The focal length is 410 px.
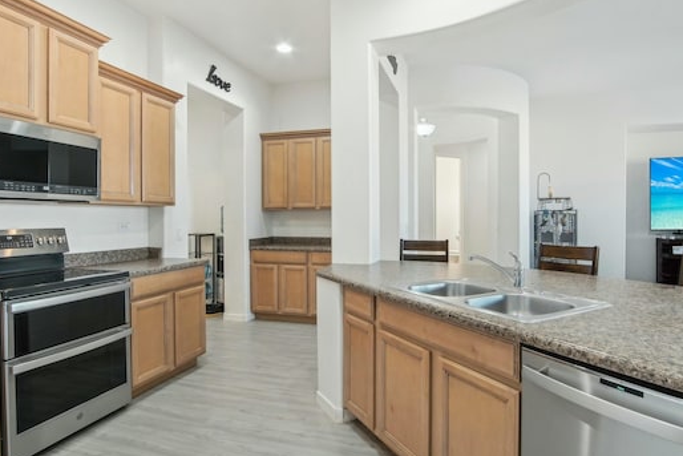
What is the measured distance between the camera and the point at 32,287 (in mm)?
2151

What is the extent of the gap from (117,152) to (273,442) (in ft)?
7.61

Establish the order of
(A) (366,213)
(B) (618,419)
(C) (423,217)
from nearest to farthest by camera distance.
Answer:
(B) (618,419) → (A) (366,213) → (C) (423,217)

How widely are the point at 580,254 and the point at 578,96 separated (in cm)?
432

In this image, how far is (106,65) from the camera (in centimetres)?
296

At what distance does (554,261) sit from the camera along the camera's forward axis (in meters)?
2.78

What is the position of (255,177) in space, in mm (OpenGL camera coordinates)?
(-1089, 651, -5278)

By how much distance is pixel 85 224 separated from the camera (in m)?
3.17

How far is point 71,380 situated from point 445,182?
313 inches

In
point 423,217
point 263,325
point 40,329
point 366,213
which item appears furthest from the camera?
point 423,217

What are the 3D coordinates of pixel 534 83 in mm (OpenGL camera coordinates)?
(2552, 1912, -5286)

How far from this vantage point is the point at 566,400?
3.97 feet

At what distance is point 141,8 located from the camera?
3549mm

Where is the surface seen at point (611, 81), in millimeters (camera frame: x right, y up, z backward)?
(3550, 1919, -5229)

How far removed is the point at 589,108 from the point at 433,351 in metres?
5.58

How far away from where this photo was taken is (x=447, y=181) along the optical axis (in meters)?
9.08

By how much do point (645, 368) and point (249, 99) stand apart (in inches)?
194

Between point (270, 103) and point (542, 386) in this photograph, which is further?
point (270, 103)

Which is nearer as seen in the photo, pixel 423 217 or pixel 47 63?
pixel 47 63

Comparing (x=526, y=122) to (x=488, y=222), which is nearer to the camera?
(x=526, y=122)

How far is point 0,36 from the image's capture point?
2246 millimetres

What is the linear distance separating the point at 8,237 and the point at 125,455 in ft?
4.82

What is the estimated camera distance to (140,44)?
144 inches
